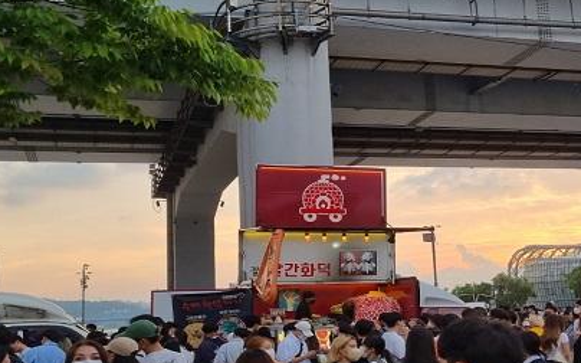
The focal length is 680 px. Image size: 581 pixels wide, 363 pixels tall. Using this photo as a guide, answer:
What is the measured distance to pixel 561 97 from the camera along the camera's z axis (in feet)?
83.5

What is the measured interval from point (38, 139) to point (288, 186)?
15.6 meters

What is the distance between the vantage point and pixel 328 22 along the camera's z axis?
17.6 metres

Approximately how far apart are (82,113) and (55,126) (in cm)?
199

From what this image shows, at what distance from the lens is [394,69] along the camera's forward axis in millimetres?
23728

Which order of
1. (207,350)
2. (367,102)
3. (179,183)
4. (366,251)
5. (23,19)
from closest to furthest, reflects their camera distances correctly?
(23,19), (207,350), (366,251), (367,102), (179,183)

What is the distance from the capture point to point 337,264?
1703 cm

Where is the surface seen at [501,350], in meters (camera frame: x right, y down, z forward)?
(0.74, 0.60, 2.32)

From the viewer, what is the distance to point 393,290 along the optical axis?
55.1ft

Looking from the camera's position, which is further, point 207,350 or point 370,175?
point 370,175

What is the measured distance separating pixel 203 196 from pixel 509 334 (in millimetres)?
31660

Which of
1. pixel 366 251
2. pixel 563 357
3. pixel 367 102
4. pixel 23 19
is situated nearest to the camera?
pixel 23 19

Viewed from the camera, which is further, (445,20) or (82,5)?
(445,20)

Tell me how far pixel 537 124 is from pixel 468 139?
5007mm

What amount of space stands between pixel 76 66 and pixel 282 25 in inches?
438

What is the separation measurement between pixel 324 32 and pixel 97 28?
11.6 meters

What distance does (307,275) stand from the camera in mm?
16749

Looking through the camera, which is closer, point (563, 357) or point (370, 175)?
point (563, 357)

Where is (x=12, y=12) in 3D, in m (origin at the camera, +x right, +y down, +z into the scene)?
(-2.48, -1.52, 6.58)

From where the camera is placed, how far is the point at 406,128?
28696 mm

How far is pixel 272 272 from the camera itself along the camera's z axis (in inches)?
614

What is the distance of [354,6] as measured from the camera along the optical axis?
62.3 ft

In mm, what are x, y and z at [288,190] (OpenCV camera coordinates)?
(-22, 234, 16914)
